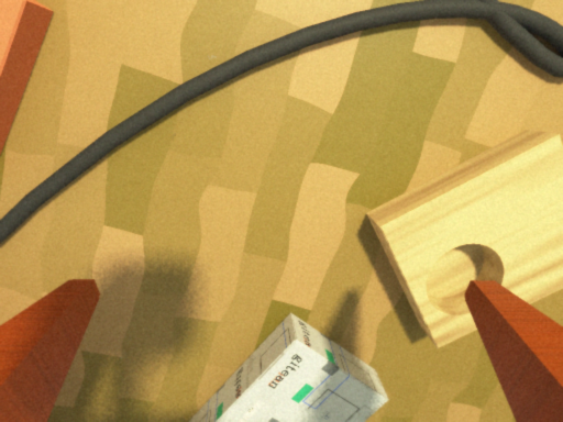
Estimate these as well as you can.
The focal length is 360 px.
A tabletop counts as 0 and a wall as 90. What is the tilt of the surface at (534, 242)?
0°
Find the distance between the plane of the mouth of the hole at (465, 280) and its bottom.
1.4 cm
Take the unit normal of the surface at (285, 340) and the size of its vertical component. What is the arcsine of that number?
1°
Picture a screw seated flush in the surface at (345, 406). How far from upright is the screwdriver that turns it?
0°
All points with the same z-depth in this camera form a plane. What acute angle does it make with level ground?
19°
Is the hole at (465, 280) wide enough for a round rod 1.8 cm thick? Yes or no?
yes
